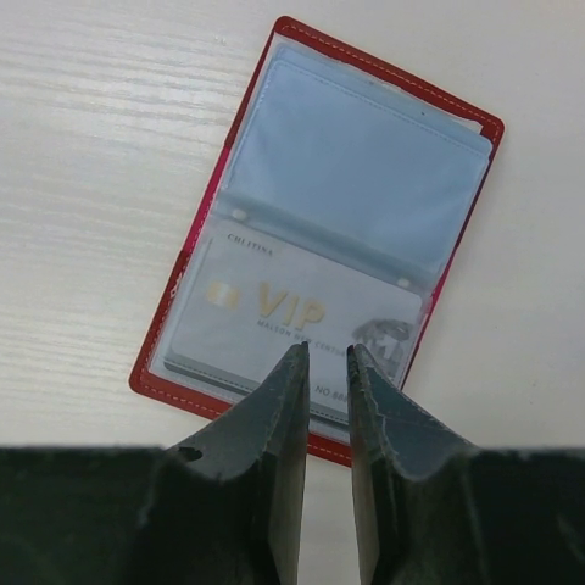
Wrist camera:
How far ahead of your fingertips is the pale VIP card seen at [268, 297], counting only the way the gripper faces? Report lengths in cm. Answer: 4.5 centimetres
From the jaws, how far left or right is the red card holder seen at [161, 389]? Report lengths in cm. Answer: Left 6.4 centimetres
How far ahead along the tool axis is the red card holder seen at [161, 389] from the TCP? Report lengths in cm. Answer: 1.7 centimetres
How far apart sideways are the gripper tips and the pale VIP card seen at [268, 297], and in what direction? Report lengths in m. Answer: Left 0.023 metres
